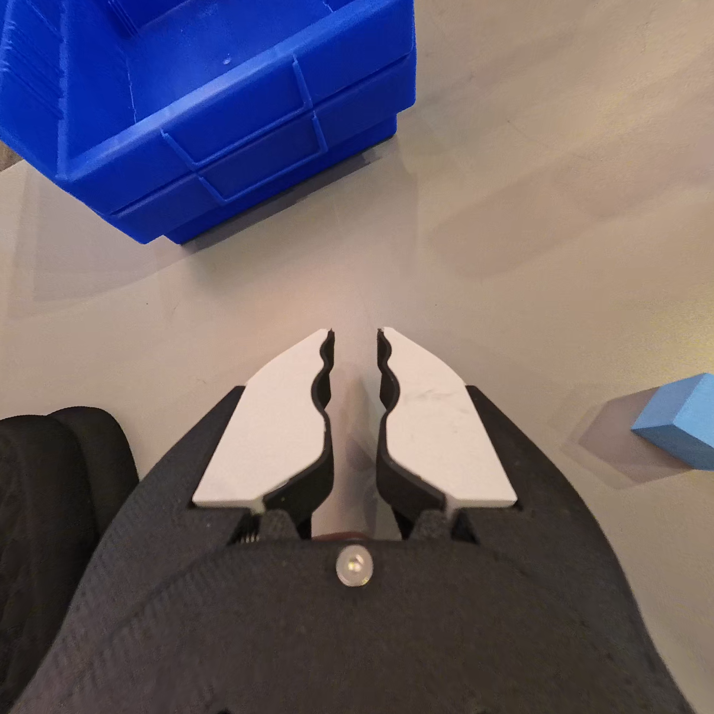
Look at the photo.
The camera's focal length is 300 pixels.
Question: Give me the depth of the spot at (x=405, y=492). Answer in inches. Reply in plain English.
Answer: Roughly 2.7 in from the viewpoint.

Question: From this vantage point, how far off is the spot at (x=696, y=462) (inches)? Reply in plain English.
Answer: I'd estimate 4.6 in.

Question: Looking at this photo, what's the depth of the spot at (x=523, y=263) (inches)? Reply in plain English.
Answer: It's 6.5 in away.

